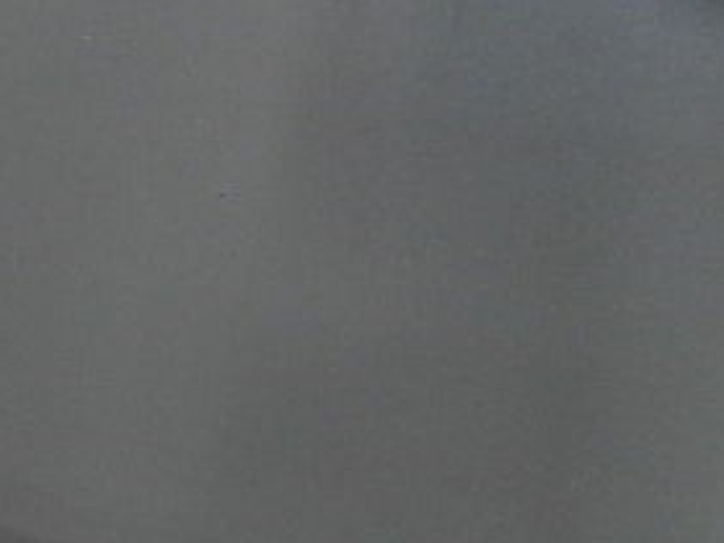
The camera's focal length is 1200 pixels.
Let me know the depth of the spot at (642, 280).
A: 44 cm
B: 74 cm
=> A
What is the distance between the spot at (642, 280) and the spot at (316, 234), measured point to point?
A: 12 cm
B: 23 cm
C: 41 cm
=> A
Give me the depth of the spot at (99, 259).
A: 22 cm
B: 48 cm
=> B
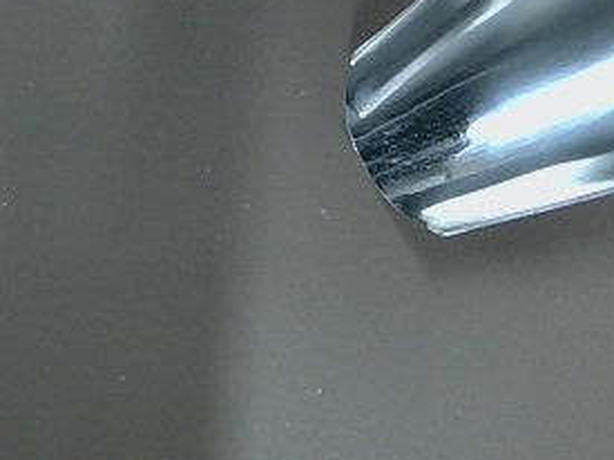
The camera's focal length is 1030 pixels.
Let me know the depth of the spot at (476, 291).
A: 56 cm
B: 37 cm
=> B
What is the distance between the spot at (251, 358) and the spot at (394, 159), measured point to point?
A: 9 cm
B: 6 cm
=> A
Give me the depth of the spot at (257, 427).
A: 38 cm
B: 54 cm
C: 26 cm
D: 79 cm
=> A
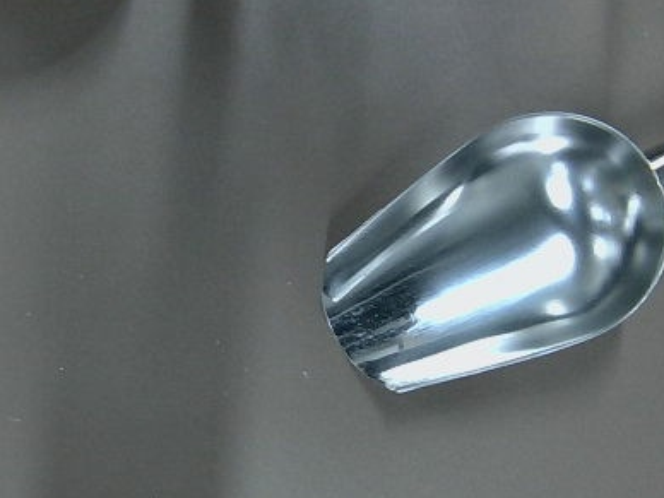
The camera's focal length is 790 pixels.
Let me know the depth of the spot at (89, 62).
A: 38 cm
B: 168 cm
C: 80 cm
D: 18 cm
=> A
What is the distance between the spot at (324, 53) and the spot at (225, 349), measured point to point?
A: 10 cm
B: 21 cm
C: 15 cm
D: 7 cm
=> C
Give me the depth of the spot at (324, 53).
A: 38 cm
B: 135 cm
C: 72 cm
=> A
